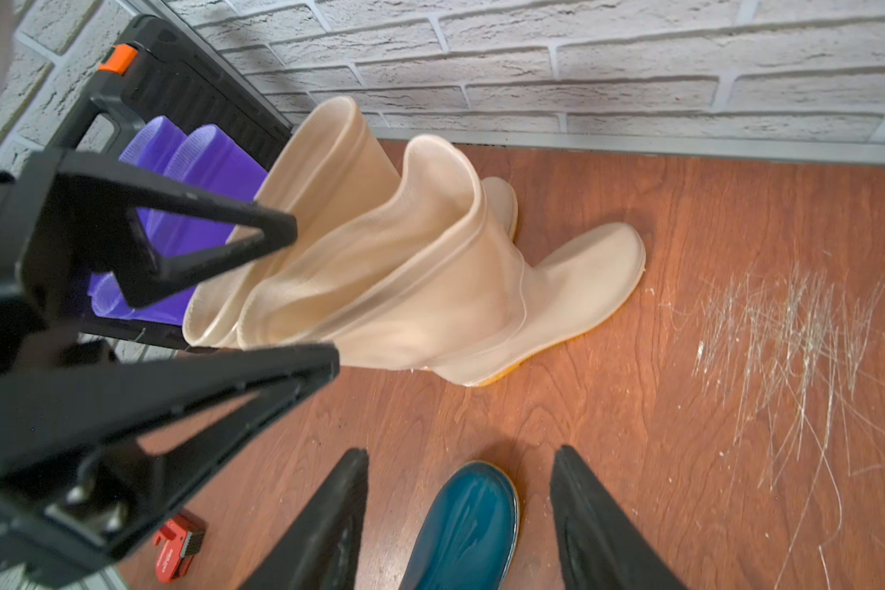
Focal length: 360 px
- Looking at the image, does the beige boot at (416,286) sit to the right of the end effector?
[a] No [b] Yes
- [a]
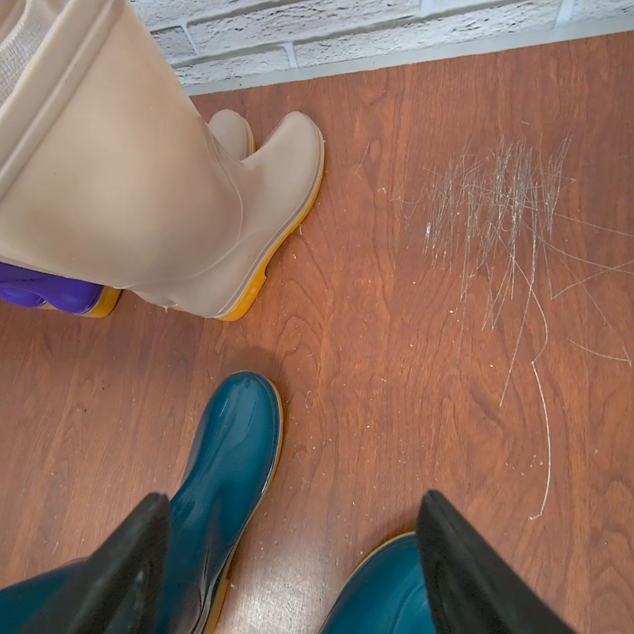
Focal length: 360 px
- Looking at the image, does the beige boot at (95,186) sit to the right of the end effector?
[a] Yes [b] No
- [b]
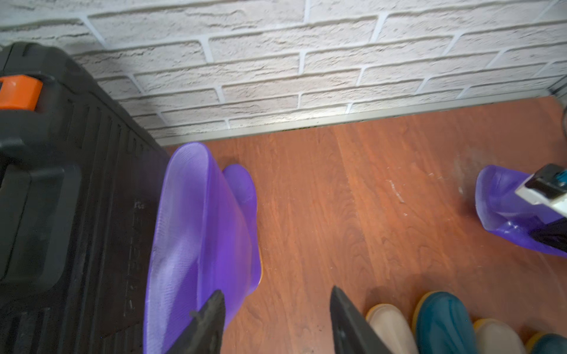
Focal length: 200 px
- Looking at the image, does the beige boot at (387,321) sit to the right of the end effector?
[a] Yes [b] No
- [a]
